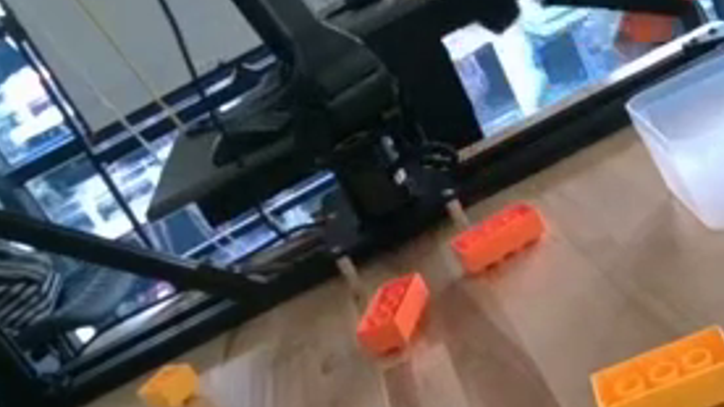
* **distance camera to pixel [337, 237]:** 78 centimetres
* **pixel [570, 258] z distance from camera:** 57 centimetres
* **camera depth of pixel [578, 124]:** 77 centimetres
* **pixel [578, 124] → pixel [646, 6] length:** 27 centimetres
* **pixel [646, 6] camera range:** 51 centimetres
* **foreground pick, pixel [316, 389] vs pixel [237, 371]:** Pixel [316, 389]
